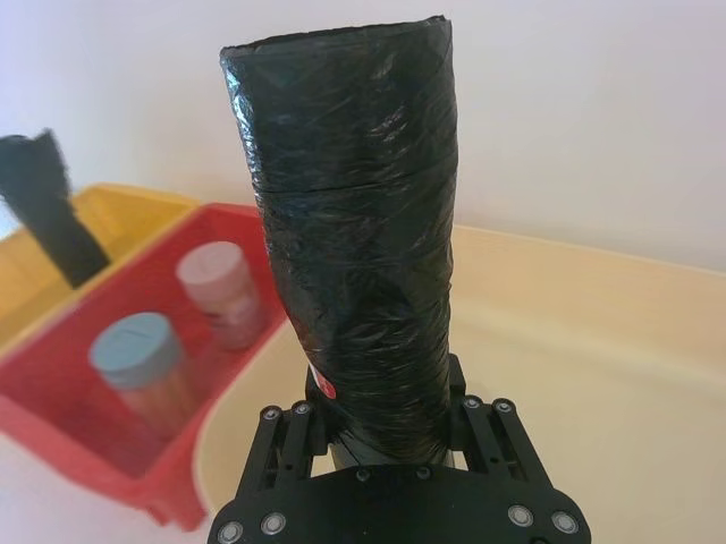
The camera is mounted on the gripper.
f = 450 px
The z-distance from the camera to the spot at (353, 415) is thirteen centimetres.
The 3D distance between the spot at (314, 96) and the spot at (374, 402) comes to nine centimetres.
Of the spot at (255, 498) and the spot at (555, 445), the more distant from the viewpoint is the spot at (555, 445).
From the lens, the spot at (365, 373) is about twelve centimetres away.
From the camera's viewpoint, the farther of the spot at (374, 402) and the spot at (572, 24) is the spot at (572, 24).
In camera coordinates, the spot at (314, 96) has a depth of seven centimetres.
